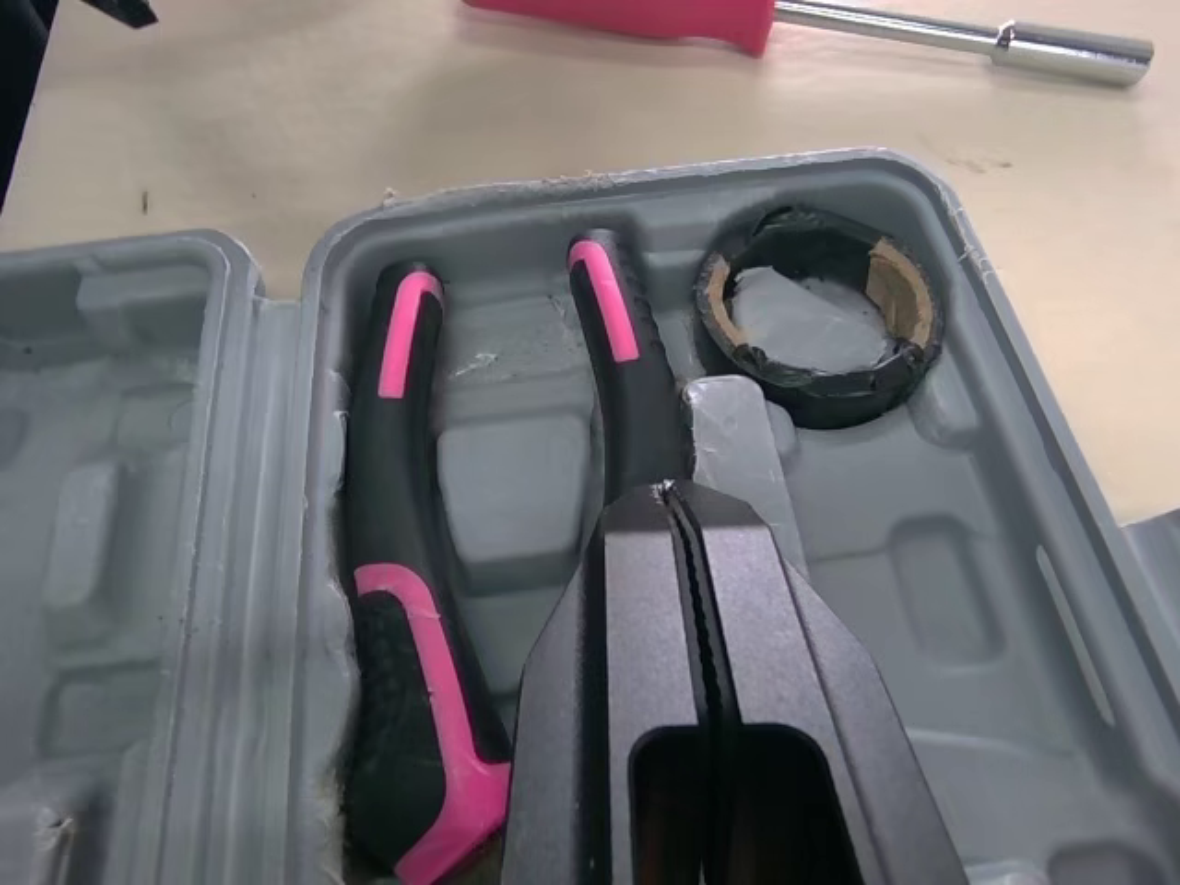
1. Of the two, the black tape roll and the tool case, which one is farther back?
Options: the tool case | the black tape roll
the black tape roll
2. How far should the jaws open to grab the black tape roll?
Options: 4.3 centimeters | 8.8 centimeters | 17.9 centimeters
4.3 centimeters
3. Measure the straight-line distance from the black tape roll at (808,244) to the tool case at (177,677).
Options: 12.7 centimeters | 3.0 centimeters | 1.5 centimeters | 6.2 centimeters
12.7 centimeters
